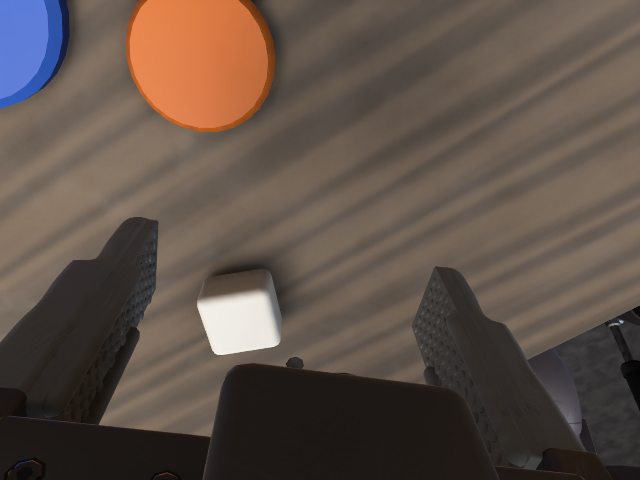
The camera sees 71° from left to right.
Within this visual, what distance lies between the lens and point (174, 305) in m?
0.267

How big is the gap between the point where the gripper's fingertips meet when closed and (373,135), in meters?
0.103

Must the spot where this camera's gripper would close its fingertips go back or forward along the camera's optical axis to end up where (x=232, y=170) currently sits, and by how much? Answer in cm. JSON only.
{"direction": "forward", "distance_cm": 7.4}

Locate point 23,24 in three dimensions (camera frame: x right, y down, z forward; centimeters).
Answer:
(-12.3, -8.9, 18.4)

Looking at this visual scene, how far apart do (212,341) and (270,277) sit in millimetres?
47

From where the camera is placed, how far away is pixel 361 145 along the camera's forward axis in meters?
0.229

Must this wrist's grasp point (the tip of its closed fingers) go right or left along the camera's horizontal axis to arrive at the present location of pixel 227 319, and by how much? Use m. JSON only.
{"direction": "left", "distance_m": 0.041}

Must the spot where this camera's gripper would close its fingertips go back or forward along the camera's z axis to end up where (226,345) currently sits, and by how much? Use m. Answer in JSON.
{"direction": "forward", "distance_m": 0.090}

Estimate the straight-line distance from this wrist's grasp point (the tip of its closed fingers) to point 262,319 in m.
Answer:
0.091

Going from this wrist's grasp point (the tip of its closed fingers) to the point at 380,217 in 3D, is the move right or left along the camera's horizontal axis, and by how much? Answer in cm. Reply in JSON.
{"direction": "right", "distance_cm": 4.3}

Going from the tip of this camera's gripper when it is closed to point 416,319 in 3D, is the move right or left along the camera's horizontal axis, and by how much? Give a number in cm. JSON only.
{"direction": "right", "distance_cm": 4.4}

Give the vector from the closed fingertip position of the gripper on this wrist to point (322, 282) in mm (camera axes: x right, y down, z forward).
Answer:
(10, 12, 108)

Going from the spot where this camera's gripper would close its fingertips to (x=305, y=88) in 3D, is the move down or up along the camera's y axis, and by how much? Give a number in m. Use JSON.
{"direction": "up", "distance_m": 0.086}

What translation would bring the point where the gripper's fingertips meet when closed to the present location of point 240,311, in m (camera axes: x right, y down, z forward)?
(-0.034, 0.025, 0.080)

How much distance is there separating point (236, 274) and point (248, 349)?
0.140 feet

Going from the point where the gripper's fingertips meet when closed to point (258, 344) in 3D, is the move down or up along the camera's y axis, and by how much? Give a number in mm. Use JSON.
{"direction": "down", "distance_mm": 45}

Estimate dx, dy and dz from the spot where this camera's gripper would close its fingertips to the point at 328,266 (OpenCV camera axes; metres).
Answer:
(0.014, 0.002, 0.103)

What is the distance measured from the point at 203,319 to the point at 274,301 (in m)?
0.040

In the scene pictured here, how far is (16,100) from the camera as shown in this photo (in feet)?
0.662

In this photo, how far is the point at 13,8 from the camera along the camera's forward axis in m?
0.181
